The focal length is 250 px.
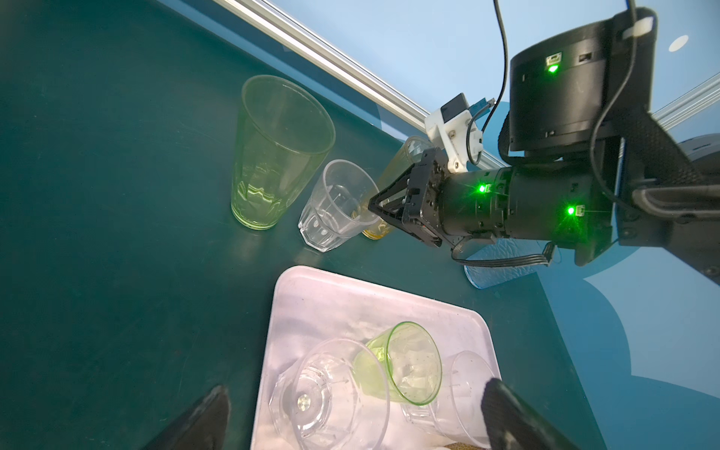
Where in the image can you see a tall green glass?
(273, 156)

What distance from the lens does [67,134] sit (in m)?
0.238

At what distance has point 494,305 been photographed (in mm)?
502

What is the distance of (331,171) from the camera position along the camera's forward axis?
288mm

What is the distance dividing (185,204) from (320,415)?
248 mm

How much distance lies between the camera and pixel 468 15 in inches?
16.21

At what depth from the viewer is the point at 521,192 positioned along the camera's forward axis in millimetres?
177

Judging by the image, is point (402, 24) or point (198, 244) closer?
point (198, 244)

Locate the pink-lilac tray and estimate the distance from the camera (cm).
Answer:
[312,297], 30.0 cm

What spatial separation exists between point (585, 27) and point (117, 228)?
1.205 ft

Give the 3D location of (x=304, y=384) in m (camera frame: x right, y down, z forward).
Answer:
(-0.051, 0.137, 0.253)

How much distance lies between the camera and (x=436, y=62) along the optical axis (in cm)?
46.5

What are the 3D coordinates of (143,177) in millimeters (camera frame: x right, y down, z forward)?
(-217, -58, 257)

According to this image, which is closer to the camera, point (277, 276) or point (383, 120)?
point (277, 276)

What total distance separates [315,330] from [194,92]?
327 millimetres

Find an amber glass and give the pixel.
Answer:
(401, 164)

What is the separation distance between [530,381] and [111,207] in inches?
25.76

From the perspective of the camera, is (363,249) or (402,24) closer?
(363,249)

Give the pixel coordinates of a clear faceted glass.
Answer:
(334, 210)

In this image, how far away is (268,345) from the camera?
9.86 inches

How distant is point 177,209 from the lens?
26.2 cm
